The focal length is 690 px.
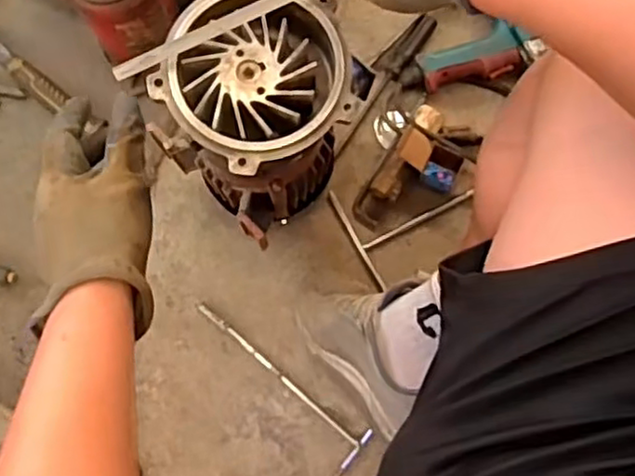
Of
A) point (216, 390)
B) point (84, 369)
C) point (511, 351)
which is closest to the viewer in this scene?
point (84, 369)

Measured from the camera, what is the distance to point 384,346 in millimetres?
802

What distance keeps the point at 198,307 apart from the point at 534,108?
1.849ft

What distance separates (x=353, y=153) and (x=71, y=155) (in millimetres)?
563

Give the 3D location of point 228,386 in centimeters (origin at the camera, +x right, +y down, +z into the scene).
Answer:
(-12.2, 19.8, 96.8)

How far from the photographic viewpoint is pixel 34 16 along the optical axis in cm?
101.2

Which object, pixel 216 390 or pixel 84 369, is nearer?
pixel 84 369

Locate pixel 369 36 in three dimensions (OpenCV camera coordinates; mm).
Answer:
(81, -311, 1030)

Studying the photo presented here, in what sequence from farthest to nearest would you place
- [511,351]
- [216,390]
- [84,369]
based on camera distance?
1. [216,390]
2. [511,351]
3. [84,369]

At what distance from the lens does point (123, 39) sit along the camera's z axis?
0.863 m

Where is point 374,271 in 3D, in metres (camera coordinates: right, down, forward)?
(0.080, 0.044, 0.983)

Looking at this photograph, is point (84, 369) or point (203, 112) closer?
point (84, 369)

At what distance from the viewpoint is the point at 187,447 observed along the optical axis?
958 millimetres

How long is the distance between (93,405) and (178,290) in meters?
0.554

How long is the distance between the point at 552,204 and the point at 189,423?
2.020 feet

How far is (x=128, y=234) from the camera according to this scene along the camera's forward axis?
0.482 metres

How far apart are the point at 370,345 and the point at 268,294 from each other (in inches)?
8.52

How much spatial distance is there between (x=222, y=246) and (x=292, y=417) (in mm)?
249

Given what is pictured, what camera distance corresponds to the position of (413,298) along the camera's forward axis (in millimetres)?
793

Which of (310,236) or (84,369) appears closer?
(84,369)

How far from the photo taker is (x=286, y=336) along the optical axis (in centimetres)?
97.4

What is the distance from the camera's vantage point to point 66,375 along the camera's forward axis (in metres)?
0.427

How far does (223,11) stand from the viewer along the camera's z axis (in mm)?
582
